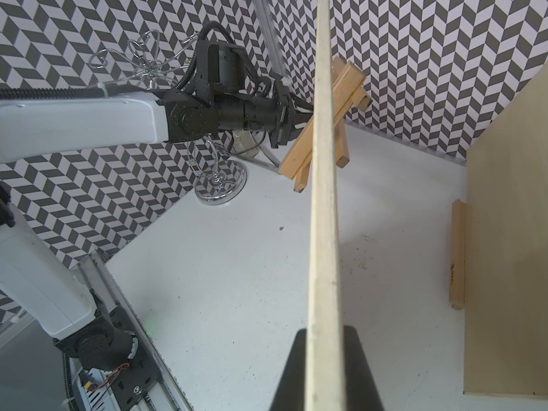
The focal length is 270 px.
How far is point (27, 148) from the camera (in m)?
0.309
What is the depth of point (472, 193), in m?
0.532
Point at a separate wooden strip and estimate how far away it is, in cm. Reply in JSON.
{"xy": [460, 208], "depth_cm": 53.4}
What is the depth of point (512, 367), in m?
0.302
